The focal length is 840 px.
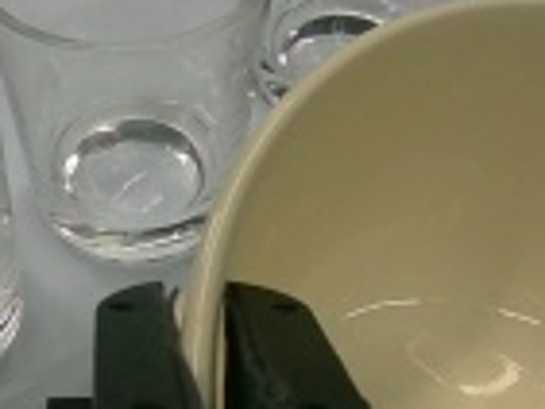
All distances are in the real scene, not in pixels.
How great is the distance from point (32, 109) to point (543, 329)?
12.6cm

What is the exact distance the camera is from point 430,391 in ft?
0.56

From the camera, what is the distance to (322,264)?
0.512 feet

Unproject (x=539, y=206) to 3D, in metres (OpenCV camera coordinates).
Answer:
(0.049, 0.001, 0.168)

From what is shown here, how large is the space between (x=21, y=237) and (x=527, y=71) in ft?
0.53

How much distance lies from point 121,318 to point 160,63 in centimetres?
10.4

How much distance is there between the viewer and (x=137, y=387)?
8.0 cm

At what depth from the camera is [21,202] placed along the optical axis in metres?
0.26

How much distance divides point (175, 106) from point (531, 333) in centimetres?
9.3

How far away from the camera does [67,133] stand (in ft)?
0.68

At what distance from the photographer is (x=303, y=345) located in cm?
8.8

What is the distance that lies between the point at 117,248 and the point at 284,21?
85 millimetres

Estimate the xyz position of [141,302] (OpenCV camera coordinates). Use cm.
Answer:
(-1.6, 1.2, 10.2)

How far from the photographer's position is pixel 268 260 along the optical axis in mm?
140

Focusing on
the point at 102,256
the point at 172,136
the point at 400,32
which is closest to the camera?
the point at 400,32

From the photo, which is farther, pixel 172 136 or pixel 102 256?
pixel 102 256

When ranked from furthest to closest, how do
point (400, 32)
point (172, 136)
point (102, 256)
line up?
1. point (102, 256)
2. point (172, 136)
3. point (400, 32)

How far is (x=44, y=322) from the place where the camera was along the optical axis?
233 mm

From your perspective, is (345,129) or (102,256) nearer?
(345,129)

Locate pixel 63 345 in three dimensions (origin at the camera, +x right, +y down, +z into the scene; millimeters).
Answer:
(-59, 40, 229)

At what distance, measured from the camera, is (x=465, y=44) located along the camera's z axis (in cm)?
13.6

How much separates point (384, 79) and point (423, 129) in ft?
0.06
